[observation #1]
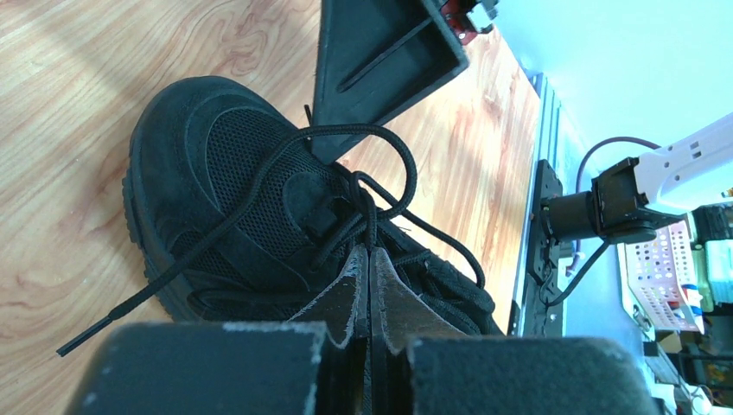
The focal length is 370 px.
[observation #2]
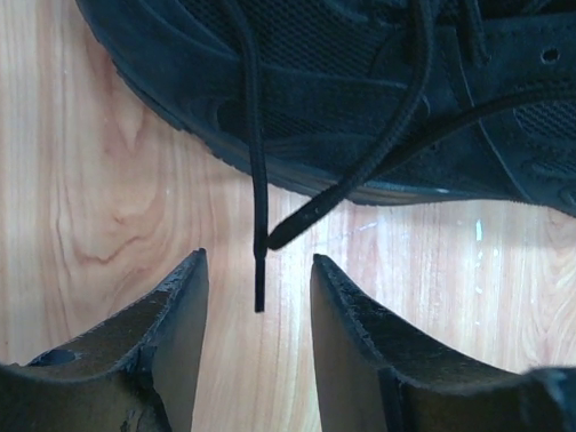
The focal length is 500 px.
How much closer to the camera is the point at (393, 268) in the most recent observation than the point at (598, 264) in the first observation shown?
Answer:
45.3 centimeters
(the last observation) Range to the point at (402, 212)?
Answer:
20.8 centimeters
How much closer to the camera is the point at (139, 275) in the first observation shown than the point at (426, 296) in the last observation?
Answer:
3.9 centimeters
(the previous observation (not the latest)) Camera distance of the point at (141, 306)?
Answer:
17.4 centimeters
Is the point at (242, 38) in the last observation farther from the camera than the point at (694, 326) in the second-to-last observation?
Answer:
No
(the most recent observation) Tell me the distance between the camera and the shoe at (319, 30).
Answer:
12.2 centimeters
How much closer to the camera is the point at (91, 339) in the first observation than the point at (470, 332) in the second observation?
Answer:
6.4 centimeters
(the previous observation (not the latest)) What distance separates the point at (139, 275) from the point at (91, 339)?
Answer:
3.1 centimeters
